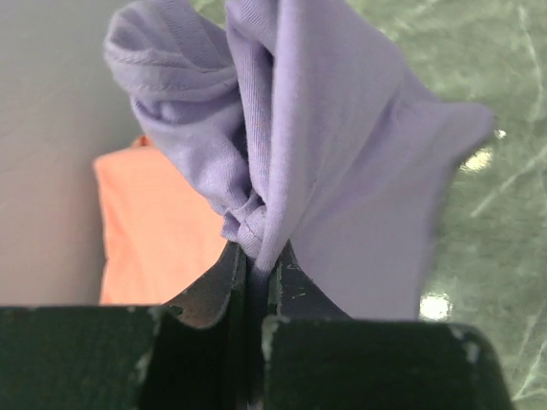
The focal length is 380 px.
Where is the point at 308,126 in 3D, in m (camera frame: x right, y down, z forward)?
(0.013, -0.028, 0.133)

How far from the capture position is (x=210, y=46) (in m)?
0.133

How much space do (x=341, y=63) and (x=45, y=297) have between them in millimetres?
368

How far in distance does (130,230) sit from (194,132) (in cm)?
27.1

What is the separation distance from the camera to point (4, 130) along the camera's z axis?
12.81 inches

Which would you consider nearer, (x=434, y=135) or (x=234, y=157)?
(x=234, y=157)

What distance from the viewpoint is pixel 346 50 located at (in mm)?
144

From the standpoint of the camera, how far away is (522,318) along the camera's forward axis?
0.278 m

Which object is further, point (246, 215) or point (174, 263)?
point (174, 263)

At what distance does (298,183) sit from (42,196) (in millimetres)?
325

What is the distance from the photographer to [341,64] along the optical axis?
0.143 meters

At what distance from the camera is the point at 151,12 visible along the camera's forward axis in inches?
4.93

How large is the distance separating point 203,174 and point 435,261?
24.4 cm

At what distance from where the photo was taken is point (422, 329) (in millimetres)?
32

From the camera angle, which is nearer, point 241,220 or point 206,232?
point 241,220

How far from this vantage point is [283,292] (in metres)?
0.088

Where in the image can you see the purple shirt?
[340,187]

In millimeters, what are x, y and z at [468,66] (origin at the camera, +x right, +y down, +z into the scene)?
(153, -109, 286)
